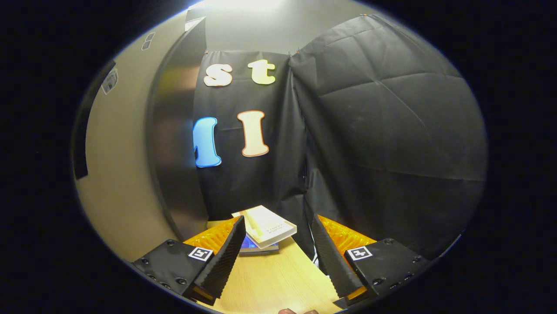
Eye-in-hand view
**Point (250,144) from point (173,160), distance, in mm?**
The distance is about 538 mm.

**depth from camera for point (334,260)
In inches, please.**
Somewhere near 2.5 in.

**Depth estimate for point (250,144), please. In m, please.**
About 0.812 m.

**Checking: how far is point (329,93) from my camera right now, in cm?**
It's about 58.0 cm away.

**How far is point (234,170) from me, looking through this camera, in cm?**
About 77.9 cm.

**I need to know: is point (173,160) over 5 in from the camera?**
Yes.

